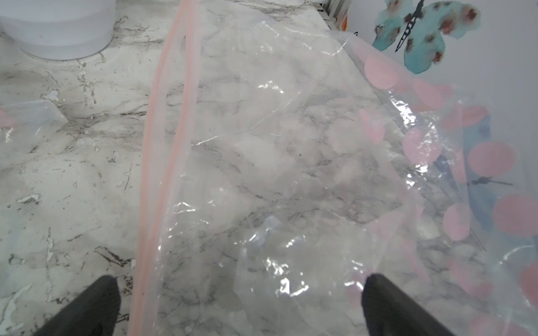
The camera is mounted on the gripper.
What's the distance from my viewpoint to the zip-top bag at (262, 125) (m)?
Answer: ~0.242 m.
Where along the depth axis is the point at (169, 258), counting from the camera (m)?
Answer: ~0.160 m.
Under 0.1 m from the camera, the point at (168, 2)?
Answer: No.
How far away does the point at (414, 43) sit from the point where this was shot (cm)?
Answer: ~36.6 cm.
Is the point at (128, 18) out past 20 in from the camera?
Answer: No.
